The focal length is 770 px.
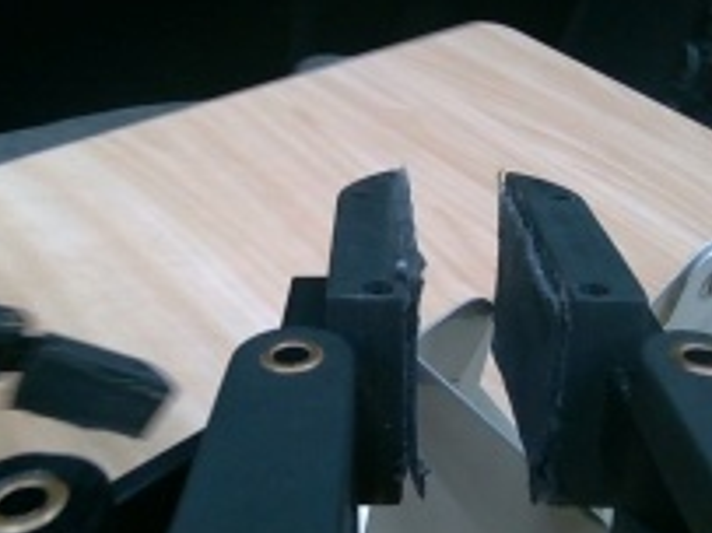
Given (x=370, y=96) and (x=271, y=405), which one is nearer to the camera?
(x=271, y=405)

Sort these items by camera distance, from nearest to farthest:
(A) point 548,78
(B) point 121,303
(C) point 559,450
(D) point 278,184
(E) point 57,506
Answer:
(E) point 57,506 < (C) point 559,450 < (B) point 121,303 < (D) point 278,184 < (A) point 548,78

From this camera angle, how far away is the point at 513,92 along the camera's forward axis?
0.517 metres

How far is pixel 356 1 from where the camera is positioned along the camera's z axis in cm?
145.9

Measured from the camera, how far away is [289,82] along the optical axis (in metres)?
0.490

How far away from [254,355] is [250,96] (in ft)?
1.366

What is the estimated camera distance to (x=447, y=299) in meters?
0.352

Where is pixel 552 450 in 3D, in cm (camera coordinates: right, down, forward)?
(2.1, 1.9, 8.2)

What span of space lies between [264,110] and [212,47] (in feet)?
3.074

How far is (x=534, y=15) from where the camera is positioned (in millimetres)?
1407

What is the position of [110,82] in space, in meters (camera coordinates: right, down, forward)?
(-0.398, -0.301, 1.240)

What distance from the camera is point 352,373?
0.228 feet

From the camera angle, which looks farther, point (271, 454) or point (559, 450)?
point (559, 450)

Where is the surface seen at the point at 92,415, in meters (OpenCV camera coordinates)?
(-0.074, 0.042, 0.221)

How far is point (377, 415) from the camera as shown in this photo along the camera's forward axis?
8.0 cm

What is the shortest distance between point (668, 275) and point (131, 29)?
41.28 inches

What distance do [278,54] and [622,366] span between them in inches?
56.08

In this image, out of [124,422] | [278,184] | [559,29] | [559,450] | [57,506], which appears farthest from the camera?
[559,29]

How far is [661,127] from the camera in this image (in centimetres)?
50.6

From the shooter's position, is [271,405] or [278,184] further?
[278,184]

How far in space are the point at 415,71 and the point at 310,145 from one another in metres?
0.126

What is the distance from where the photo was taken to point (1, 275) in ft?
1.091

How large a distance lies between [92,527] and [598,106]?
1.678 feet
